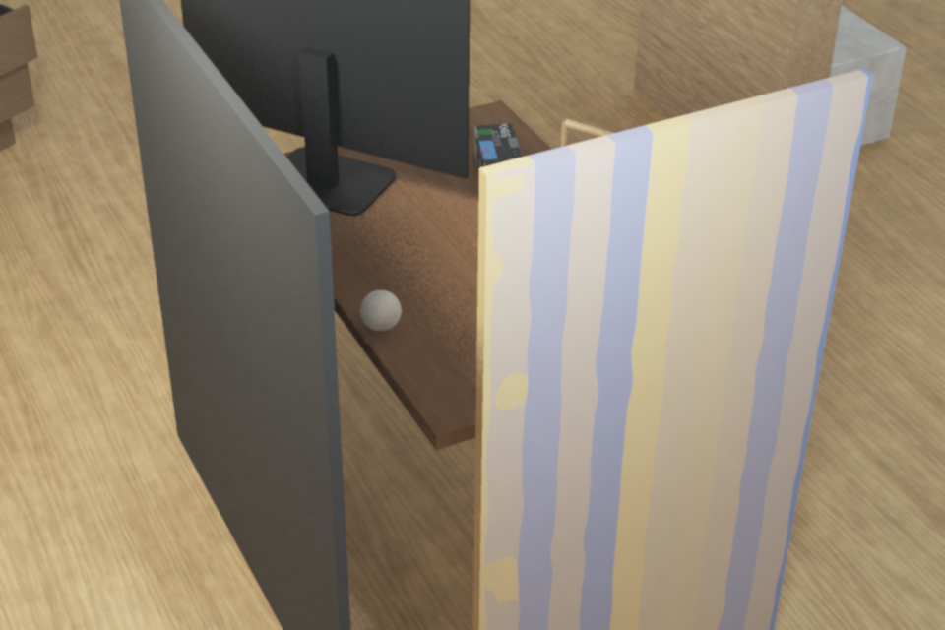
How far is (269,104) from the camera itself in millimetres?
2963

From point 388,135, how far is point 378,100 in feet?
0.224

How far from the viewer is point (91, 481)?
128.40 inches

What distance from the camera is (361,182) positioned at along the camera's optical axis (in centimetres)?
299.4

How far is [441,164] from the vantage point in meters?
2.866

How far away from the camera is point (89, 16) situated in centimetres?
493.3

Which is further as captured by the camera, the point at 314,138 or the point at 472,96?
the point at 472,96

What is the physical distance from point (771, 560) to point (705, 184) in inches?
33.38

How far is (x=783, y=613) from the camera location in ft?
9.816

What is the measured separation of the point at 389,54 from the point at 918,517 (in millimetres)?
1406

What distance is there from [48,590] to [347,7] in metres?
1.226

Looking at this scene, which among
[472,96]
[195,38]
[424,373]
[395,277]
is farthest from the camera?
[472,96]

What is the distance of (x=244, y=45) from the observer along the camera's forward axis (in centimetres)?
291.1

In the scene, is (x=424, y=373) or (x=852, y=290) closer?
(x=424, y=373)

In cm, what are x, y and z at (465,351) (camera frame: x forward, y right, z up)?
(260.4, -1.2, -6.0)

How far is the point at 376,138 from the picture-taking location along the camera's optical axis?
9.503 ft

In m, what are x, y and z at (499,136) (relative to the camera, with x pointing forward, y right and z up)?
(3.031, 0.051, 0.337)
